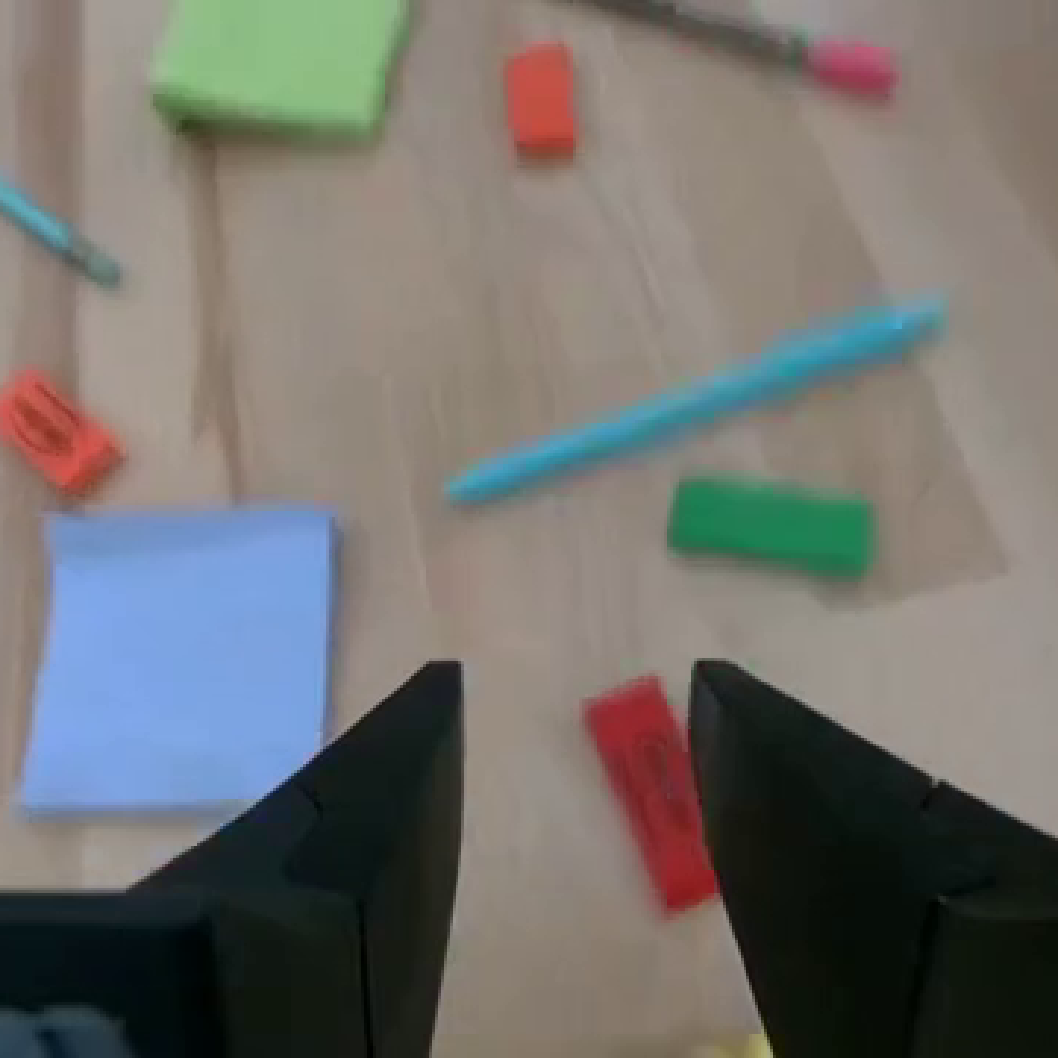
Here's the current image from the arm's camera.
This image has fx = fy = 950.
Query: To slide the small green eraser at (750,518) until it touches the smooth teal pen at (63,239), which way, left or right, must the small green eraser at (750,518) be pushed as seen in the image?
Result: Left
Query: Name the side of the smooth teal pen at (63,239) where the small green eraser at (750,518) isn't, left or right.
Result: Left
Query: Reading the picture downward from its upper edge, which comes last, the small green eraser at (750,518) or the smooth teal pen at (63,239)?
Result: The small green eraser
